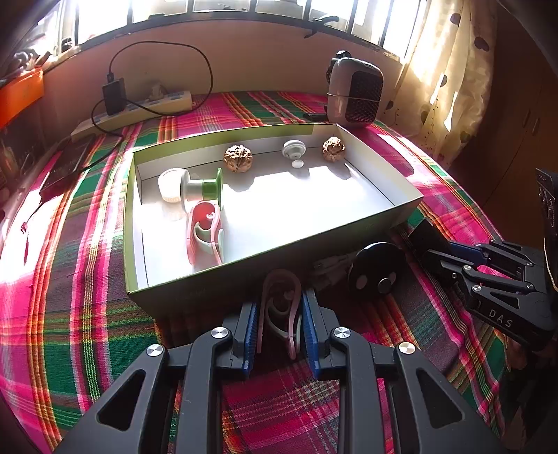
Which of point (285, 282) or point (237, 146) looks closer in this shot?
point (285, 282)

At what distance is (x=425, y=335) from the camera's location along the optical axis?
4.74 inches

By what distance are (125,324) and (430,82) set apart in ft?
2.94

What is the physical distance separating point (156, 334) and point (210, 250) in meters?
0.06

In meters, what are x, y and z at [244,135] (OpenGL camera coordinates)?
(-0.035, 0.104, -0.202)

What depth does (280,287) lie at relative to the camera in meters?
0.12

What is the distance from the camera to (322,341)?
72mm

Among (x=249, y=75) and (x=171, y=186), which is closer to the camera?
(x=171, y=186)

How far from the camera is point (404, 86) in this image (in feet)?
1.70

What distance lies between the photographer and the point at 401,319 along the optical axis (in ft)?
0.42

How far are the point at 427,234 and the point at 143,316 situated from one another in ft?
0.74

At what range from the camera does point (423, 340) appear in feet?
0.39

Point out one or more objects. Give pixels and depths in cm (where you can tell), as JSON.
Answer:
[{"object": "brush", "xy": [188, 187], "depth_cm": 14.3}, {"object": "plaid desk", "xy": [87, 314]}, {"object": "pink clip", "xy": [280, 311], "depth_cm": 11.0}, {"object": "matching clip", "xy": [206, 234], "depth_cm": 13.5}, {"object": "black disc", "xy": [376, 269], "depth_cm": 12.6}, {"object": "white cap", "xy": [294, 149], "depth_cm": 21.3}]

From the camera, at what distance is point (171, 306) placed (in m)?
0.10

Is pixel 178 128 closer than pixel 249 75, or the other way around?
pixel 178 128

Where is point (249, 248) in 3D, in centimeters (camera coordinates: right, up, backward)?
(-2.1, -0.8, -14.9)

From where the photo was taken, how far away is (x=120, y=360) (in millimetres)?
86
